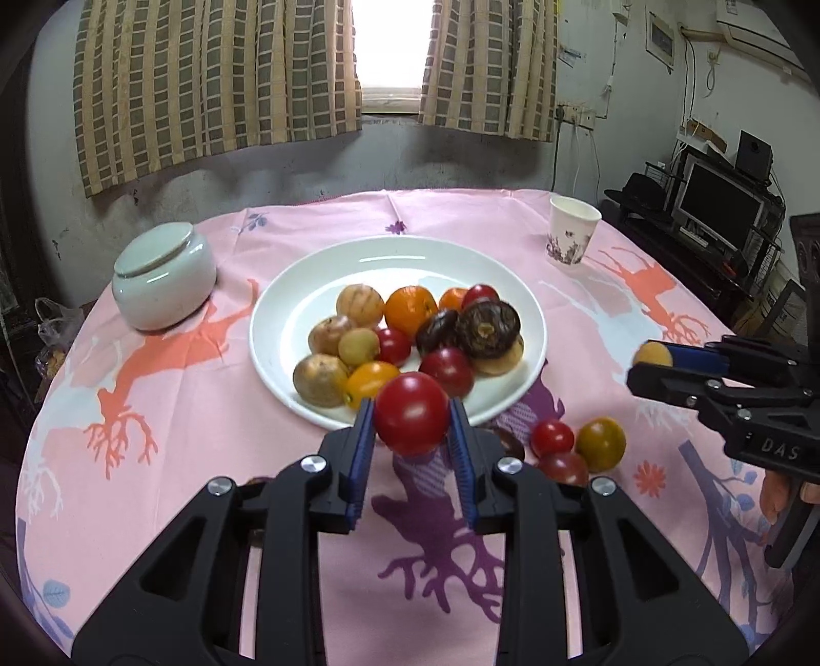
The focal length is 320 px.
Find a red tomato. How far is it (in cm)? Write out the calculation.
Location: (411, 413)
Edge pixels: (374, 414), (449, 414)
Apparent span = 449 − 374 = 75 px
True span ≈ 2.7 cm
Depth = focal length × true span ÷ apparent span = 320 × 2.7 ÷ 75 = 11.5 cm
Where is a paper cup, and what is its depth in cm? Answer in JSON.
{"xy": [572, 231], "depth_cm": 34.4}
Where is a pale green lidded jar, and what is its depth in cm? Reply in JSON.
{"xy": [163, 277], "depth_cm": 24.1}
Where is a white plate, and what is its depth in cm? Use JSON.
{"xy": [410, 256], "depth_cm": 35.2}
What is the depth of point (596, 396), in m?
0.234
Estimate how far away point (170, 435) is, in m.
0.181
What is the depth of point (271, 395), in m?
0.221
